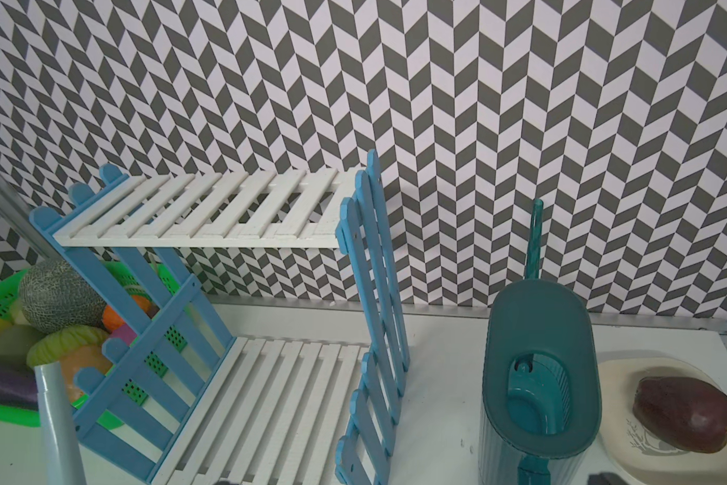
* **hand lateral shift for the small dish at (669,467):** 12.1 inches right
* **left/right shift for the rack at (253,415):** 6.7 inches left
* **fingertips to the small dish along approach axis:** 7.5 inches
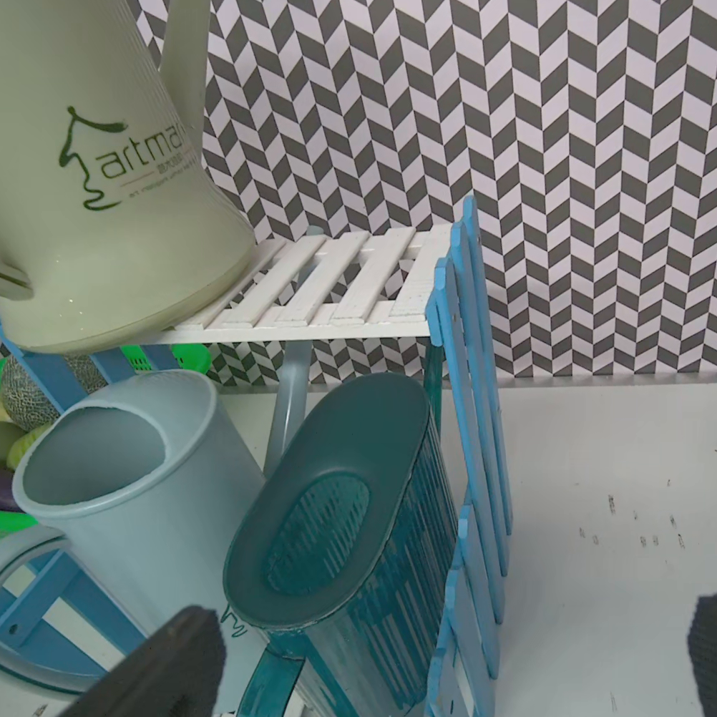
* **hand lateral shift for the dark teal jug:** 0.9 inches left
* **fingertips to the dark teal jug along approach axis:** 3.2 inches
